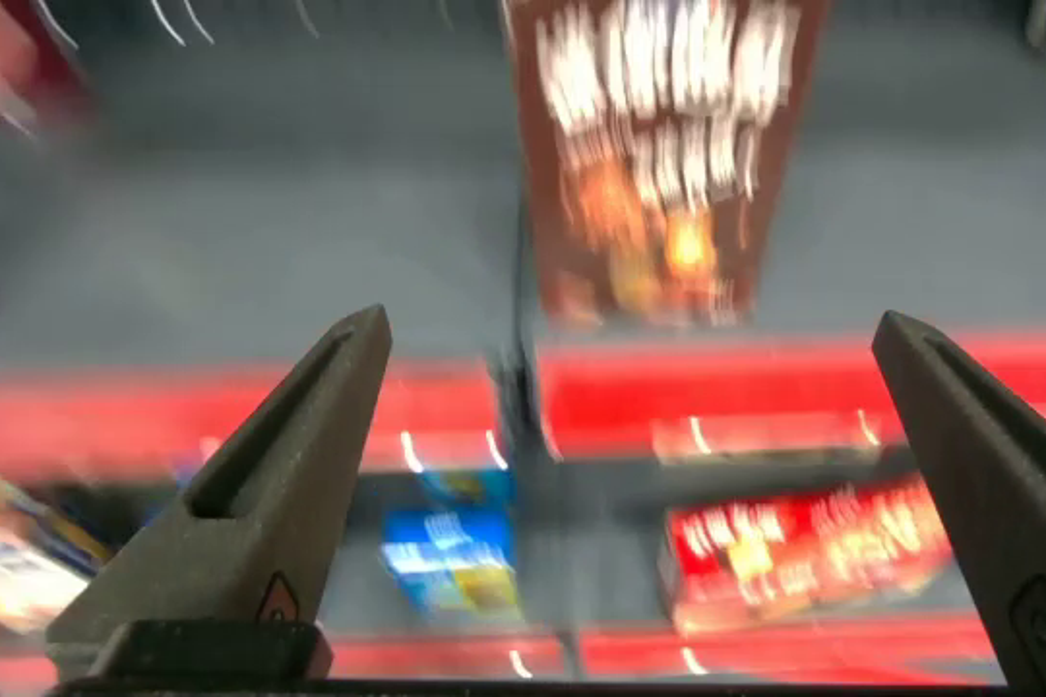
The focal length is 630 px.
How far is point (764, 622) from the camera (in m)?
0.573
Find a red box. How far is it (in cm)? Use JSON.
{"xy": [764, 558], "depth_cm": 50.8}
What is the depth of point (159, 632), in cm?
6.1
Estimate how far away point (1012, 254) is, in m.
0.298
